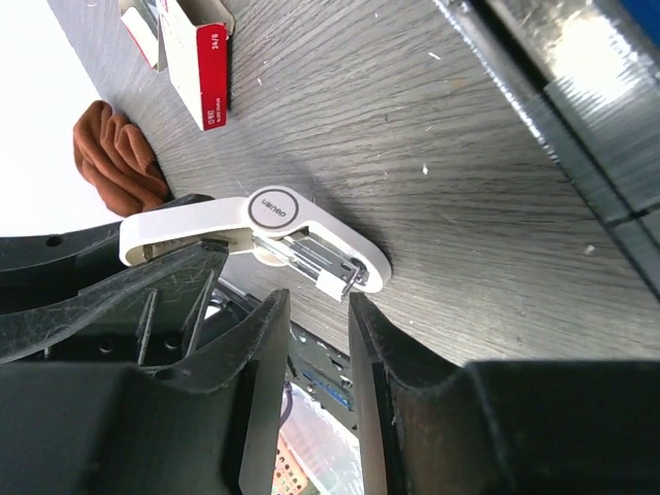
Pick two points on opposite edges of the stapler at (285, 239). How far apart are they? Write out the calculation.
True span ~ 10.5 cm
Opposite edges: (135, 214), (385, 256)
Apparent span = sqrt((385 - 135)**2 + (256 - 214)**2) = 254 px
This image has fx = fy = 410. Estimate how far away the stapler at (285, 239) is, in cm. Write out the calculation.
Distance = focal length * true span / apparent span = 410 * 10.5 / 254 = 16.9 cm
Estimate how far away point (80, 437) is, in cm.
3.1
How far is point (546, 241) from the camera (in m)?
0.101
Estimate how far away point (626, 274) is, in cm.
8.8
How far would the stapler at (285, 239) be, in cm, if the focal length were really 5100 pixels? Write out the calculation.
Distance = focal length * true span / apparent span = 5100 * 10.5 / 254 = 210.8 cm
